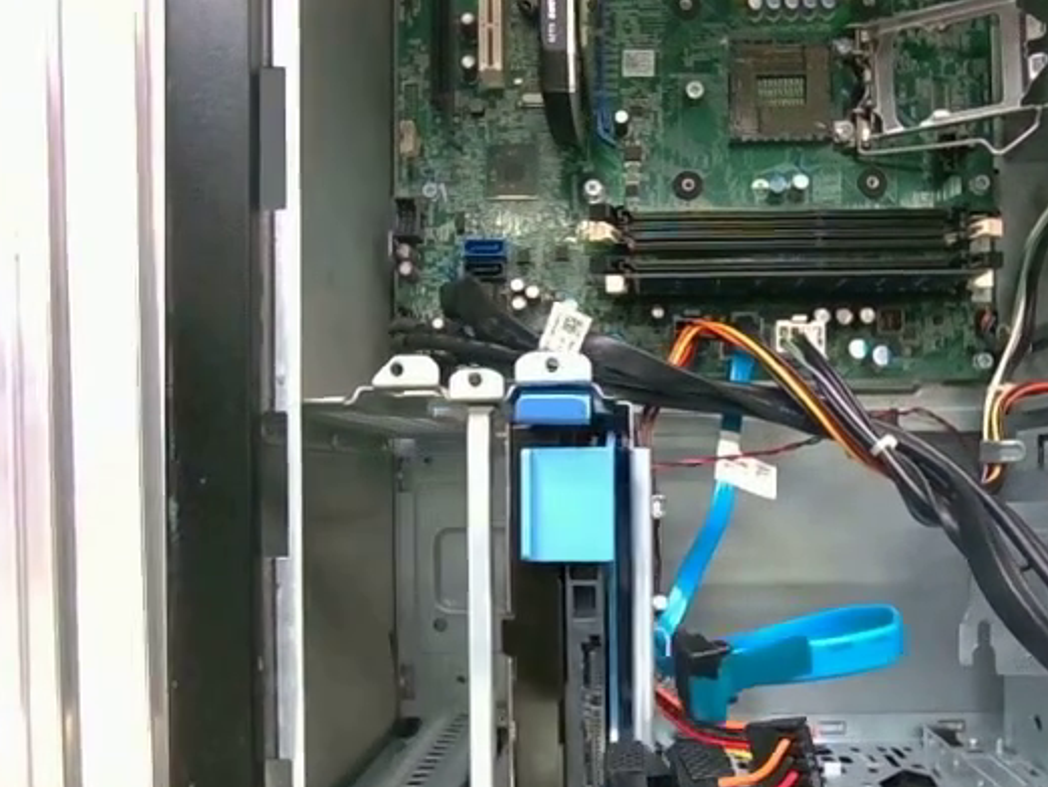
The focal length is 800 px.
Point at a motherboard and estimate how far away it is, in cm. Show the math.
Position in the image: (638, 151)
Endpoints: (395, 185), (994, 185)
Size in pixels = 994 - 395 = 599 px
Physical size ≈ 24.3 cm
Distance = focal length · physical size / size in pixels = 800 · 24.3 / 599 = 32.5 cm
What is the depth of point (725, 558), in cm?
34.2
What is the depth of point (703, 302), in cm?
31.8
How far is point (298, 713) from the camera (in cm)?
17.5
